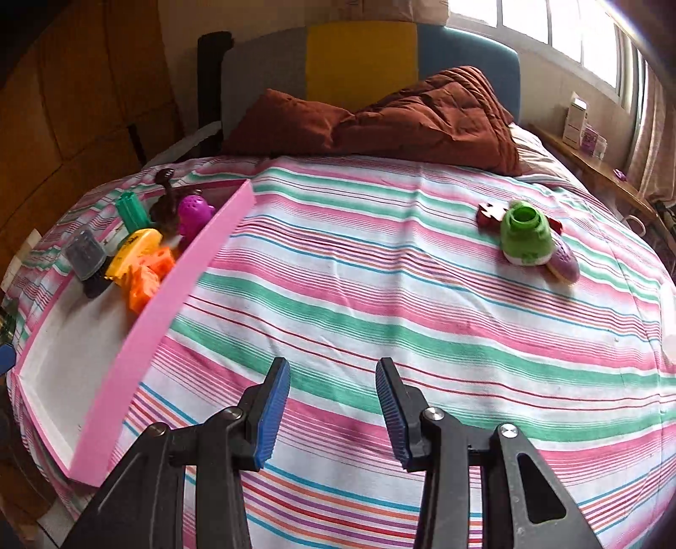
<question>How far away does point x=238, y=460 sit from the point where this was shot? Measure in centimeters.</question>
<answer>6.2 centimeters</answer>
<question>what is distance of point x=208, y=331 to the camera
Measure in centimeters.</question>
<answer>16.0 centimeters</answer>
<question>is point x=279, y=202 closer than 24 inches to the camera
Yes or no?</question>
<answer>Yes</answer>
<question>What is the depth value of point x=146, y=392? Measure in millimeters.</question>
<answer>128 millimeters</answer>
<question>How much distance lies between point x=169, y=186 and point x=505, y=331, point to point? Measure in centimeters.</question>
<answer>33.3 centimeters</answer>
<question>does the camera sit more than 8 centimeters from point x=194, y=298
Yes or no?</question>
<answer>Yes</answer>
